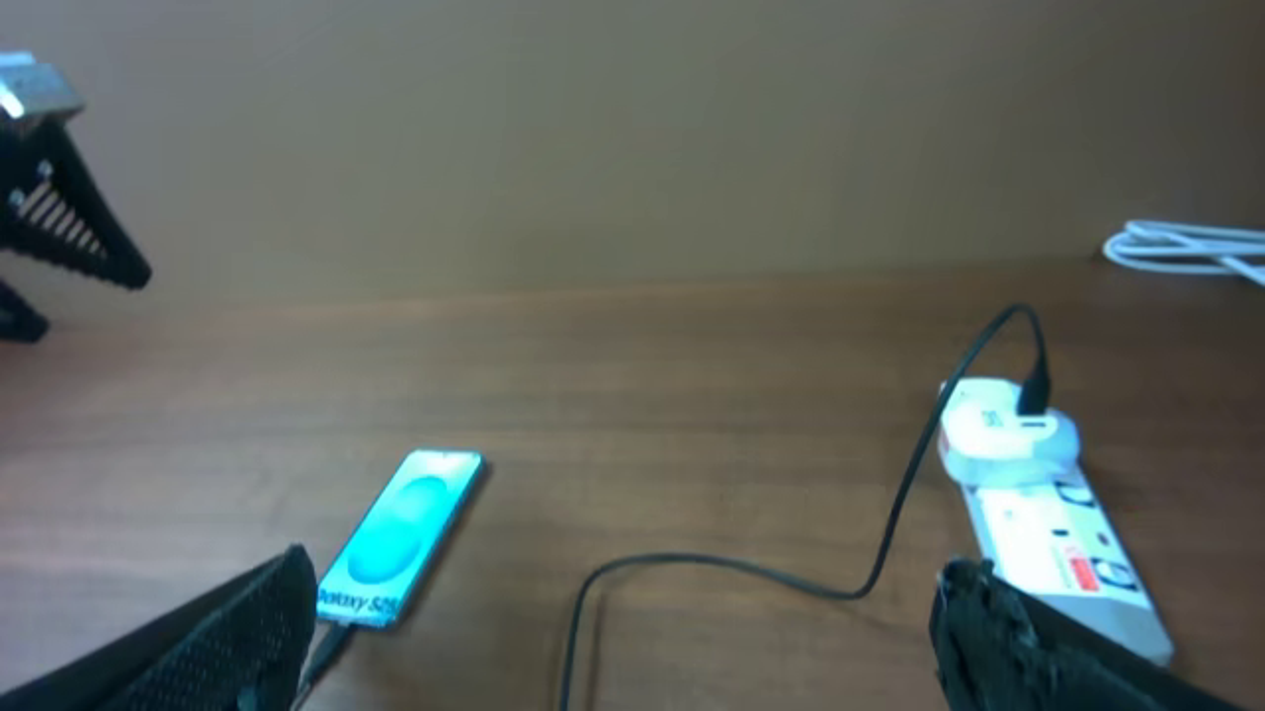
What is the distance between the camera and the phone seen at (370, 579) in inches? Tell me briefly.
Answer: Maybe 16.1 inches.
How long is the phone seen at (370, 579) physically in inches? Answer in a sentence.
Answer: That's around 5.7 inches.
